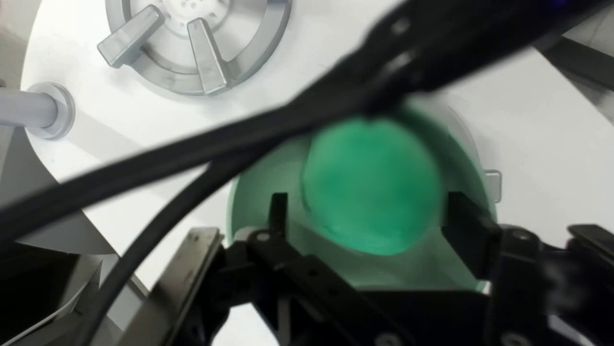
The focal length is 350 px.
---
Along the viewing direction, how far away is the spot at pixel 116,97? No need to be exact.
approx. 0.26 metres
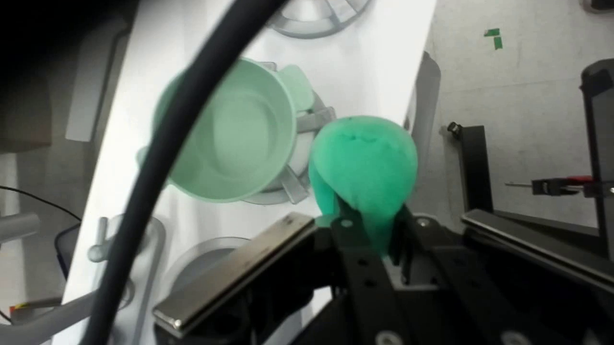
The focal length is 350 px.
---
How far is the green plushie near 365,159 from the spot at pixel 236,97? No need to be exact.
approx. 0.20 metres
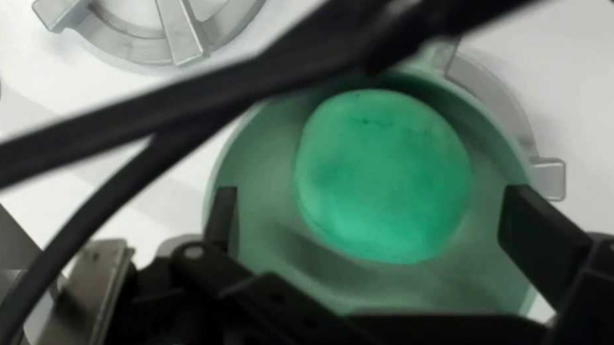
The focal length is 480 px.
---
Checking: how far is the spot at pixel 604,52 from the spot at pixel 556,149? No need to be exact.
approx. 0.05 metres
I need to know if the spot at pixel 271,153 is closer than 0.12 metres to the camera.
no
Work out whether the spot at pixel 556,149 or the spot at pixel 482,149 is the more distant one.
the spot at pixel 556,149
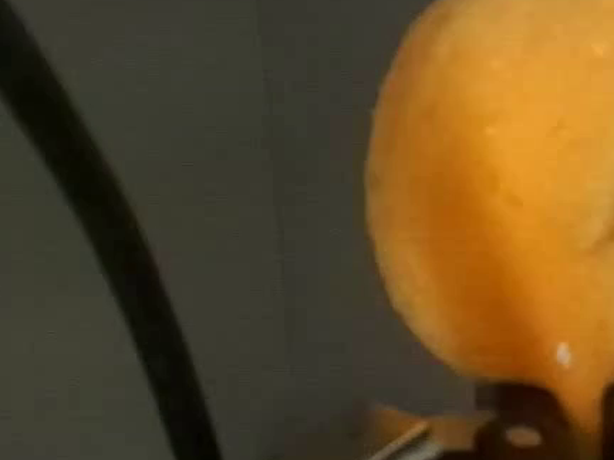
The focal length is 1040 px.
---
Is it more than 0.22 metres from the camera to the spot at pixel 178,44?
yes
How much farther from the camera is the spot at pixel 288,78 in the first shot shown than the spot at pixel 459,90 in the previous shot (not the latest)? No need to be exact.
0.07 metres
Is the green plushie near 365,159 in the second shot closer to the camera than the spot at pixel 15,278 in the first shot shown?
yes
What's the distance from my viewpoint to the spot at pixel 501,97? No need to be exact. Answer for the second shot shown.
approx. 1.19 metres
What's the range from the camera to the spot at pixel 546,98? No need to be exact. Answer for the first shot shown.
approx. 0.21 metres
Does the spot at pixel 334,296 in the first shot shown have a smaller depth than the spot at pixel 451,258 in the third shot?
yes
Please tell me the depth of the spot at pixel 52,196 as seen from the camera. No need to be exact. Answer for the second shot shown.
approx. 1.47 metres
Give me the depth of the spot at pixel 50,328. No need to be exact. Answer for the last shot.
approx. 0.37 metres
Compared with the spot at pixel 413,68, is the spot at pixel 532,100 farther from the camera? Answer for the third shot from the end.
yes
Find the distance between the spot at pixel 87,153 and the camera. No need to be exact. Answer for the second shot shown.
approx. 1.46 metres
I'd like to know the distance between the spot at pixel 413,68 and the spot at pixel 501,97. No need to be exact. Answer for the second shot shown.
approx. 1.03 metres
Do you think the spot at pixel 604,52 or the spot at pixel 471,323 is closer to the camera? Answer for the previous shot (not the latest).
the spot at pixel 471,323
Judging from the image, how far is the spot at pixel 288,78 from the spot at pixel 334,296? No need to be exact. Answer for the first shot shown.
approx. 0.18 metres
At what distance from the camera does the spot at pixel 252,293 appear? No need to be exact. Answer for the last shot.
approx. 0.40 metres
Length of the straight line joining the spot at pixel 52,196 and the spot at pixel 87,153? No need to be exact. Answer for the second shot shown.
approx. 0.23 metres
